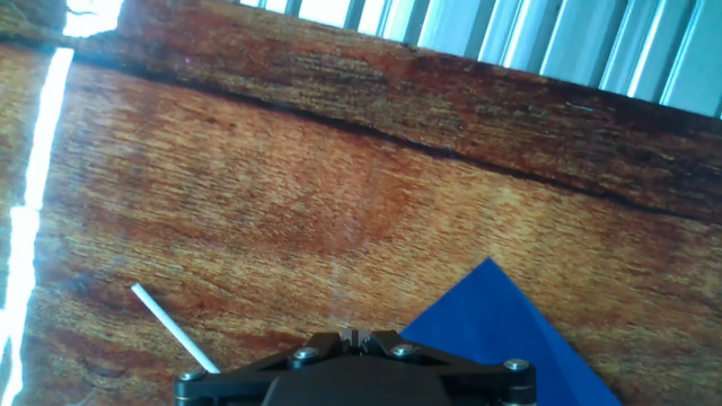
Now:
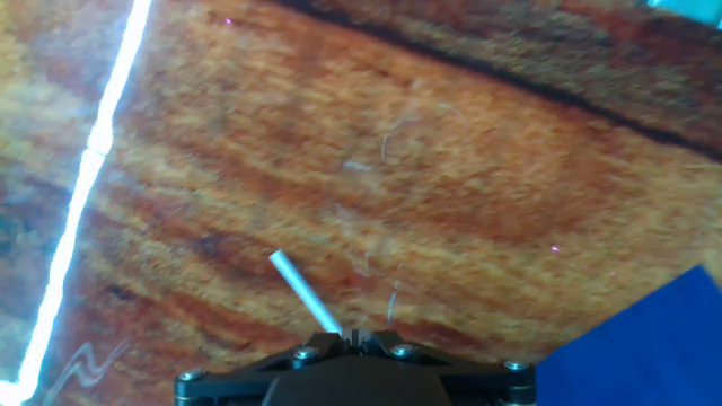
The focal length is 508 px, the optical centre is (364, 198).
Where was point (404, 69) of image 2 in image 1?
[227, 115]
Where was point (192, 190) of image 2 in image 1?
[62, 236]
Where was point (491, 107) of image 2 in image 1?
[301, 142]
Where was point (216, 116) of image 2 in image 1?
[76, 169]
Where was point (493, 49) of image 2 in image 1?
[297, 93]
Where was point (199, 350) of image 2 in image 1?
[82, 380]
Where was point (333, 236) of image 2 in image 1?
[185, 265]
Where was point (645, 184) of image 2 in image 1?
[432, 194]
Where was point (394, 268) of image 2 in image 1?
[240, 288]
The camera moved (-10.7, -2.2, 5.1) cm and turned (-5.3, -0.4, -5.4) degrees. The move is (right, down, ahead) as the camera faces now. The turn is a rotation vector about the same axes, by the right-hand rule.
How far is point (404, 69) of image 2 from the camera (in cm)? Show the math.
Match in image 1: (227, 115)
Lens distortion: small
With the camera's turn undone = (227, 115) rotated by (5.3, 0.4, 5.4) degrees = (239, 53)
Disparity in x = 239 - 404 = -165 px
Pixels from centre = 239 - 364 = -125 px
Depth = (focal length * move right - pixels from centre * move ahead) / disparity = (508 * (-10.7) - (-125) * 5.1) / (-165) = (-5435.6 - (-637.5)) / (-165) = -4798.1 / (-165) = 29.1 cm
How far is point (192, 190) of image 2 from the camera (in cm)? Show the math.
Match in image 1: (62, 236)
Lens distortion: small
With the camera's turn undone = (62, 236) rotated by (5.3, 0.4, 5.4) degrees = (67, 161)
Disparity in x = 67 - 192 = -125 px
Pixels from centre = 67 - 364 = -297 px
Depth = (focal length * move right - pixels from centre * move ahead) / disparity = (508 * (-10.7) - (-297) * 5.1) / (-125) = (-5435.6 - (-1514.7)) / (-125) = -3920.9 / (-125) = 31.4 cm
